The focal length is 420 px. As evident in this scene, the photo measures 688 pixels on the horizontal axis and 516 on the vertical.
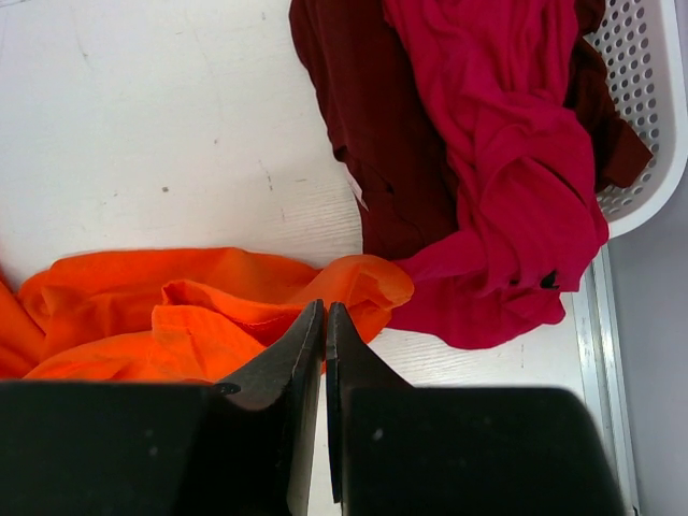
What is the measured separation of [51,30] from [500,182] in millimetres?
476

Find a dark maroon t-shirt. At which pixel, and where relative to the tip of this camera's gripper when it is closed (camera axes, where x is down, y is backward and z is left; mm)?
(366, 129), offset (-121, -178, -23)

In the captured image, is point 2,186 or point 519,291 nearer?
point 519,291

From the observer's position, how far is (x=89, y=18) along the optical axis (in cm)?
43.0

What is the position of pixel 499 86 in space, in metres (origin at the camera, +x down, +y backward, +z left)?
(-0.142, -0.334, -0.124)

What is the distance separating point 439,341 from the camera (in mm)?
425

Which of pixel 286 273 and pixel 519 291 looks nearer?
pixel 519 291

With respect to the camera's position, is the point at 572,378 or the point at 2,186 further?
the point at 2,186

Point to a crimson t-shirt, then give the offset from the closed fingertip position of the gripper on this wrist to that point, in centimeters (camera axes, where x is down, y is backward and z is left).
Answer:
(506, 161), offset (-9.4, -16.8, -12.9)

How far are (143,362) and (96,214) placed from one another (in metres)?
0.170

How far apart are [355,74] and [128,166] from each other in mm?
264

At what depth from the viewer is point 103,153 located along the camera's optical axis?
1.446ft

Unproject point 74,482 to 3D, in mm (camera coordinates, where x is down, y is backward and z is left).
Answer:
(16, -30, 19)

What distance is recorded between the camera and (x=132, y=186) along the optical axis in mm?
441

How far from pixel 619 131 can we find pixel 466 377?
25.8 centimetres

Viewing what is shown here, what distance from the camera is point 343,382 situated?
0.081 meters

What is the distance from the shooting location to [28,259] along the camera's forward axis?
0.460m

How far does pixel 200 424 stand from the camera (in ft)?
0.107

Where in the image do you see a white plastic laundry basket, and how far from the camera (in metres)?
(645, 108), 0.330 metres

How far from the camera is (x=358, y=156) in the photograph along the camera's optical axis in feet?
1.078
